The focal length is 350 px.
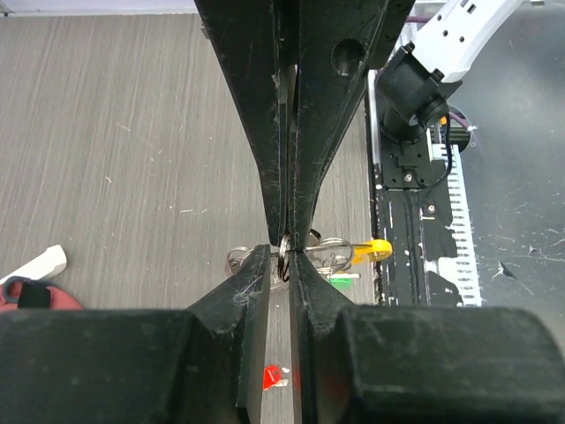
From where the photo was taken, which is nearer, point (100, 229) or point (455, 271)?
point (455, 271)

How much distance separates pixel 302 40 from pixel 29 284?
48.4cm

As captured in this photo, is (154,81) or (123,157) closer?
(123,157)

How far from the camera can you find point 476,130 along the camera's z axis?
52.2 cm

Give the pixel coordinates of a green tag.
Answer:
(342,282)

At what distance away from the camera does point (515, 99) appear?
0.536 metres

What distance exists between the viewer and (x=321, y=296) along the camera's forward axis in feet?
0.293

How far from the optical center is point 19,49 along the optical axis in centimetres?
61.5

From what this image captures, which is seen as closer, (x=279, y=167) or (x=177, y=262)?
(x=279, y=167)

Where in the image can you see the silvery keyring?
(284, 250)

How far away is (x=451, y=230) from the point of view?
0.475 meters

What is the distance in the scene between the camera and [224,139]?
537 mm

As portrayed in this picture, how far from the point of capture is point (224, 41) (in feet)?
0.290

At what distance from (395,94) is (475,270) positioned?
25.5cm

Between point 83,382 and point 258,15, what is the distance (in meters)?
0.083

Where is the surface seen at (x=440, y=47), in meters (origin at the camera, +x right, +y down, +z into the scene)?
(0.169, -0.177, 0.366)

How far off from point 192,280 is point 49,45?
512mm

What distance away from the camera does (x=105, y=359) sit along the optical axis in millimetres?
31

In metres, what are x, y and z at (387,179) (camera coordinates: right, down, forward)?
(0.150, -0.048, 0.497)
